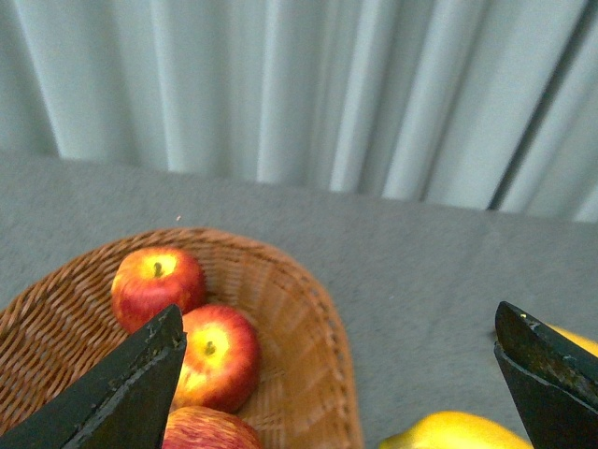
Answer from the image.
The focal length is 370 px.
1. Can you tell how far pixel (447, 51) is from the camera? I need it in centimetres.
I'd estimate 43.9 cm.
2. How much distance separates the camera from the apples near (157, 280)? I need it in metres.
0.269 m or so.
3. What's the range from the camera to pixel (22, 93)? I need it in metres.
Estimated at 0.537 m.
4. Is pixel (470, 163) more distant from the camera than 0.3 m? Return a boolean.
true
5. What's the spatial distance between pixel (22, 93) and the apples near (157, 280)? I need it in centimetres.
Somewhere around 46.5 cm.
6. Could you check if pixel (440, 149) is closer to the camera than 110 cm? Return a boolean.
true
